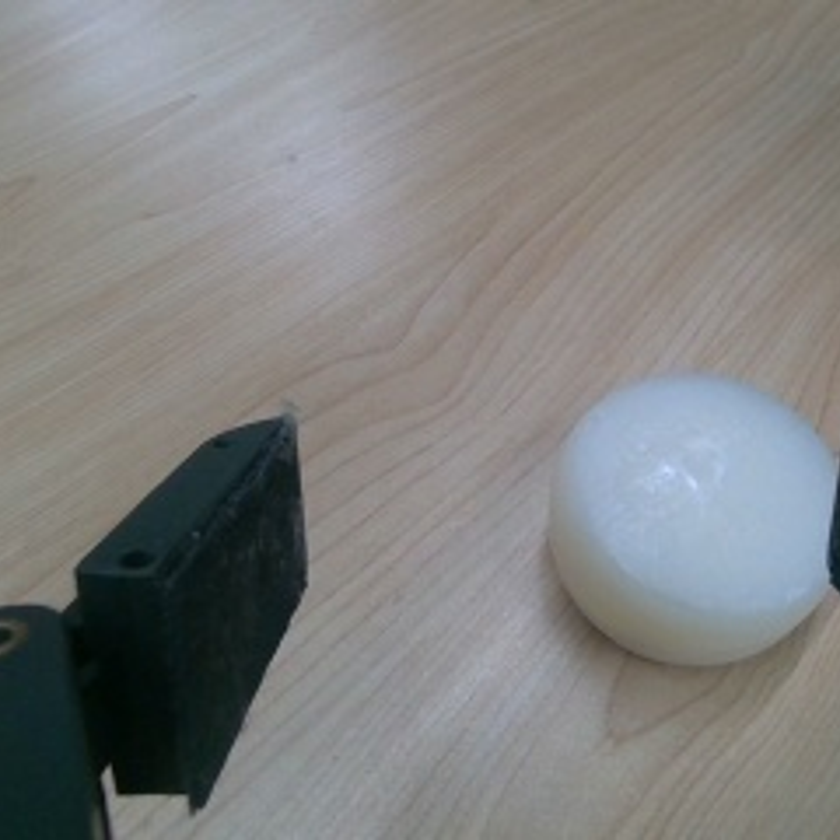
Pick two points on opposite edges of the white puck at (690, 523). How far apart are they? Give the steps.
True size ~ 6.6 cm
Opposite edges: (678, 662), (704, 376)
Size in the image = sqrt((704 - 678)**2 + (662 - 376)**2) = 287 px
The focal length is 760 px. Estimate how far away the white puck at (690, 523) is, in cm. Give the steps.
Depth = focal length * true size / size in the image = 760 * 6.6 / 287 = 17.5 cm
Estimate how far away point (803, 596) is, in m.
0.156
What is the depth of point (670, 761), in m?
0.165
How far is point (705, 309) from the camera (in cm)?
24.1
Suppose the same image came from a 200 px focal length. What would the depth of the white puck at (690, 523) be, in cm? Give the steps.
Depth = focal length * true size / size in the image = 200 * 6.6 / 287 = 4.6 cm
